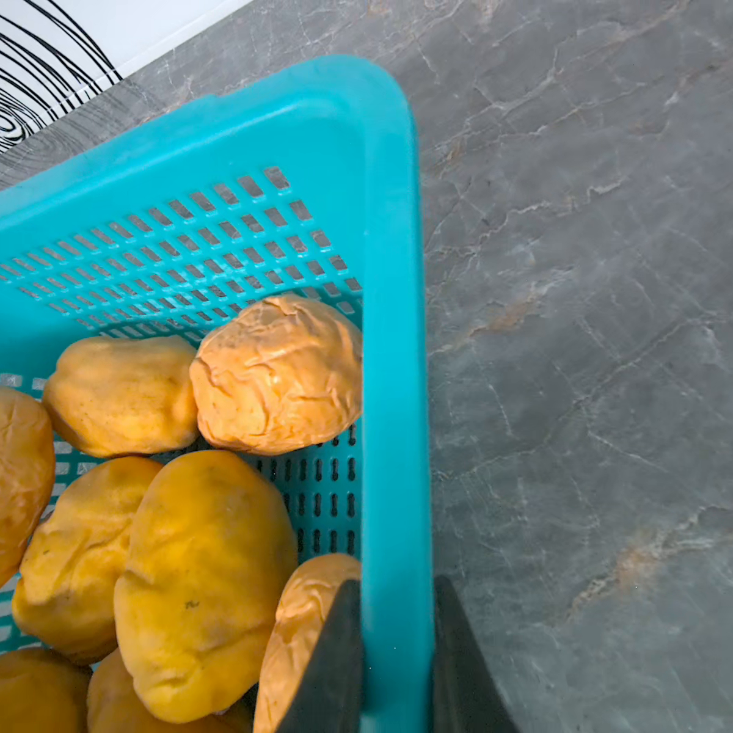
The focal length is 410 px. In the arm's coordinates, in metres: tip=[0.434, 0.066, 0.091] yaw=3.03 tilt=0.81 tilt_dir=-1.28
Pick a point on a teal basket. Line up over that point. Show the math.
Teal basket: pixel (394, 319)
Spot straight below the gripper: (471, 550)
Gap right in the image: about 0.008 m, ignoring height (the point only appears left of the landing spot because of the viewpoint)
Gap up in the image: about 0.054 m
Image right, in the arm's axes = (cos(yaw), sin(yaw)) = (cos(3.03), sin(3.03)) = (-0.994, 0.111)
Image up, in the arm's axes = (-sin(yaw), cos(yaw)) = (-0.111, -0.994)
Move = gap right * image right + gap up * image up = 0.008 * (-0.994, 0.111) + 0.054 * (-0.111, -0.994) = (-0.014, -0.053) m
Target = tip + move = (0.434, 0.066) + (-0.014, -0.053) = (0.420, 0.013) m
Length of the move = sqrt((-0.014)^2 + (-0.053)^2) = 0.055 m
Lined up already (within 0.02 m)? 0.055 >= 0.02, so no
